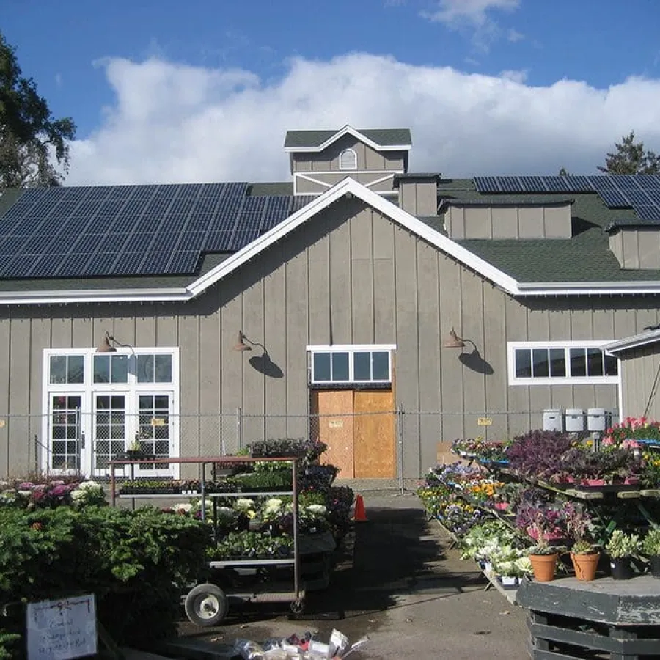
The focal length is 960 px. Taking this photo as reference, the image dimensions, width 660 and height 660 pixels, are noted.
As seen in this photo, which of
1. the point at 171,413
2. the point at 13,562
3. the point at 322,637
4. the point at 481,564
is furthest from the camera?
the point at 171,413

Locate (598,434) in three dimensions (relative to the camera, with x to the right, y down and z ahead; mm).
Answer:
(4713, 1833, 16797)

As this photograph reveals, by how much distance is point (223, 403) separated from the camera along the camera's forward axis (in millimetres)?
22234

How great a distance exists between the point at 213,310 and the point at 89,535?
15.5 meters

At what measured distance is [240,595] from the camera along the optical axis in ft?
31.9

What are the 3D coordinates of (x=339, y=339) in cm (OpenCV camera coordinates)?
(21, 21, 2231)

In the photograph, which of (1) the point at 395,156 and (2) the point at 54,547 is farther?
(1) the point at 395,156

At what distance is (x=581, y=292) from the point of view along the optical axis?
71.4 feet

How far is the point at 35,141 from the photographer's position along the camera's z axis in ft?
151

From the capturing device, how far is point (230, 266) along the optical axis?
21984mm

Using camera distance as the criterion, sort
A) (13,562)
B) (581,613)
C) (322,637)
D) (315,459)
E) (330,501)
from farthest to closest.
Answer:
(315,459) > (330,501) > (322,637) > (581,613) > (13,562)

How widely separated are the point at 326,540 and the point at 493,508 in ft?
6.53

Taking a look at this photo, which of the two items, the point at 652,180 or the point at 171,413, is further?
the point at 652,180

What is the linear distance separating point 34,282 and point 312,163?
40.7 feet

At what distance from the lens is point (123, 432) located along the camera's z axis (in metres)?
22.3

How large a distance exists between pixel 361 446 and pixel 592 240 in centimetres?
804

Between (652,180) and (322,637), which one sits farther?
(652,180)

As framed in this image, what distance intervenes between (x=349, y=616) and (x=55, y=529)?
13.5 ft

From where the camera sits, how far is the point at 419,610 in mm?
9961

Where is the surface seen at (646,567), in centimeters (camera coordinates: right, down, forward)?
(277, 208, 838)

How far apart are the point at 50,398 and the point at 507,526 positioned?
46.5 feet

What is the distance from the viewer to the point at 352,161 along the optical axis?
32.7 metres

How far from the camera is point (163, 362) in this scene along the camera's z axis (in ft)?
73.4
